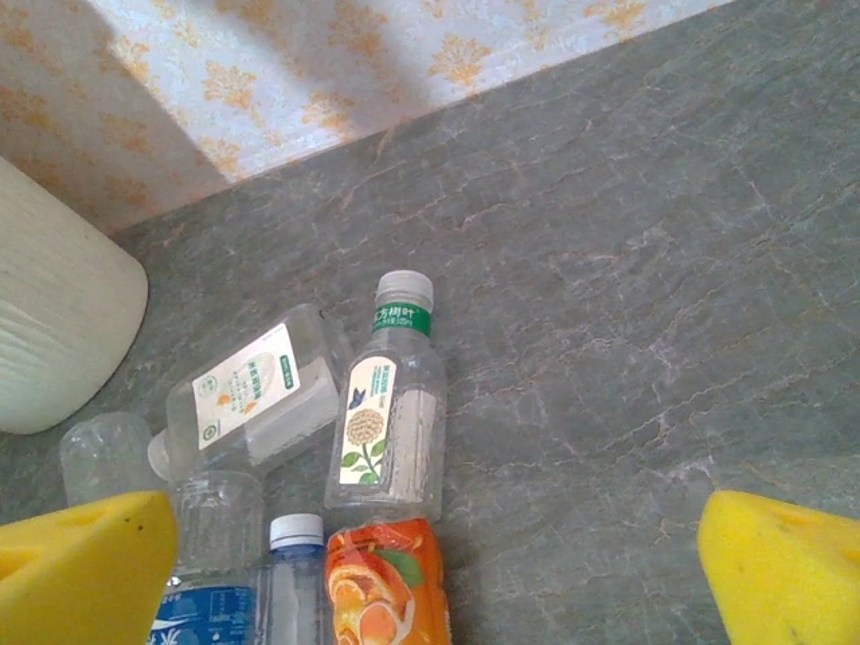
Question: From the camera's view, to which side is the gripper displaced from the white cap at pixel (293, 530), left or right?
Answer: Right

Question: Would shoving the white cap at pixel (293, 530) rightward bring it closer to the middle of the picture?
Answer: Yes

